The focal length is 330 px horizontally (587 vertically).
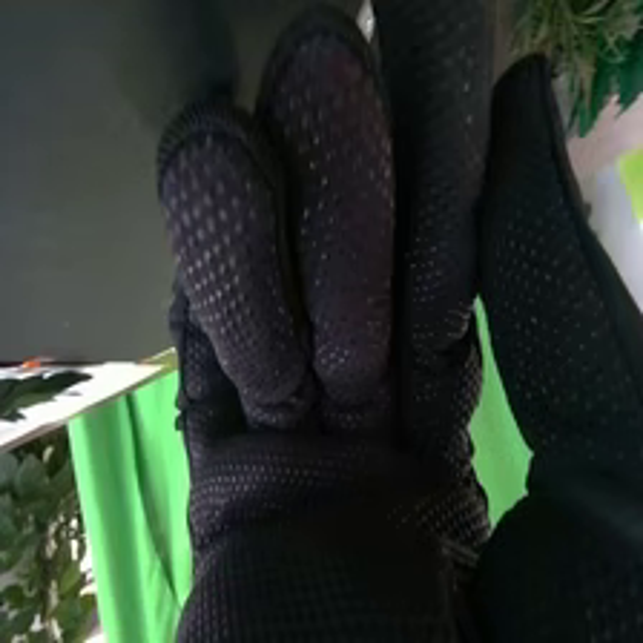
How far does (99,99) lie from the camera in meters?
0.08

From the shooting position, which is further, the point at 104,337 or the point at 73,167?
the point at 104,337

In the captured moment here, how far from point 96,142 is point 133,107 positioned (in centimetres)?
1.3

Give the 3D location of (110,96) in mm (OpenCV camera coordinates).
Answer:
(-52, -30, 78)

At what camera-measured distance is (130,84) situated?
7.8 centimetres

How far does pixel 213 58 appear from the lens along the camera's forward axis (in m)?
0.08

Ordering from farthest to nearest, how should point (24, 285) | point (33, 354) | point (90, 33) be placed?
1. point (33, 354)
2. point (24, 285)
3. point (90, 33)

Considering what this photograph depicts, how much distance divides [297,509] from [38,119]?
0.263 ft

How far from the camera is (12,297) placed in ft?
0.41

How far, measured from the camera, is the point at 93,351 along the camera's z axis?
0.20 m

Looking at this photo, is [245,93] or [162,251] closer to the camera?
[245,93]

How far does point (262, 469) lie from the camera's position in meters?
0.08

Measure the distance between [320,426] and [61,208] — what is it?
0.291ft

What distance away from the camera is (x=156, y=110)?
0.09 meters

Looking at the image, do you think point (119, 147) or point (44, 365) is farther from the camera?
point (44, 365)

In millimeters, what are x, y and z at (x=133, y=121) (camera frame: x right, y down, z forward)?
(-51, -30, 86)

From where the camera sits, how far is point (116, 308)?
0.537 feet

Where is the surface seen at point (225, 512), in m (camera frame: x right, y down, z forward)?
(-0.025, 0.027, 0.081)

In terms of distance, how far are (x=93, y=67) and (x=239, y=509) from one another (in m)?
0.07

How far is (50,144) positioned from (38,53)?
0.066 ft

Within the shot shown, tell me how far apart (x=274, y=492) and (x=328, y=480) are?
0.043ft

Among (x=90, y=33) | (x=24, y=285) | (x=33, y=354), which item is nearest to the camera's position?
(x=90, y=33)

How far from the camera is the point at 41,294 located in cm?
13.1
